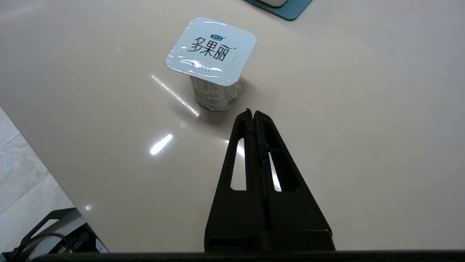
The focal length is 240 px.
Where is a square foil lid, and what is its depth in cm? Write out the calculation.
Position in the image: (212, 58)
Edges: (178, 39), (246, 62)
Size in pixels = √((246 − 178)² + (62 − 39)²) = 72 px
Actual size ≈ 6.4 cm
Depth = focal length × actual size / size in pixels = 240 × 6.4 / 72 = 21.3 cm
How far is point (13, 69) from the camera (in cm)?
30.6
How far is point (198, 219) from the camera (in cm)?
21.1
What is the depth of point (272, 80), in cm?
26.6
